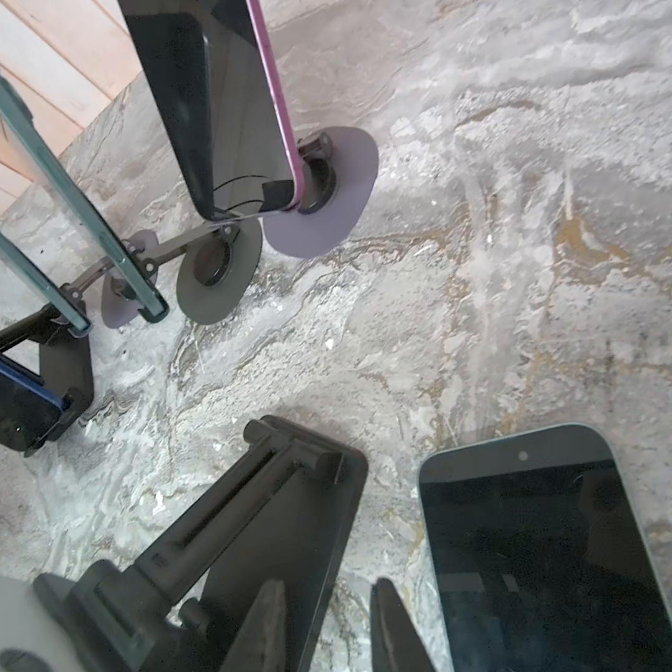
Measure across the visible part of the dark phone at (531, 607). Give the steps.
Physical size ≈ 7.0 cm
Endpoints: (445, 627), (656, 579)
Size in pixels = √((656 − 445)² + (627 − 579)²) = 216 px
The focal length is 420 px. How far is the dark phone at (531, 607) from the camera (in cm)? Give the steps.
Depth = focal length × physical size ÷ size in pixels = 420 × 7.0 ÷ 216 = 13.6 cm
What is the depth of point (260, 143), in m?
0.188
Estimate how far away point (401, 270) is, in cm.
21.4
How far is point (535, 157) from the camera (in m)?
0.188
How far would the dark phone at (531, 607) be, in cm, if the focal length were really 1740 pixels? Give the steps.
Depth = focal length × physical size ÷ size in pixels = 1740 × 7.0 ÷ 216 = 56.4 cm
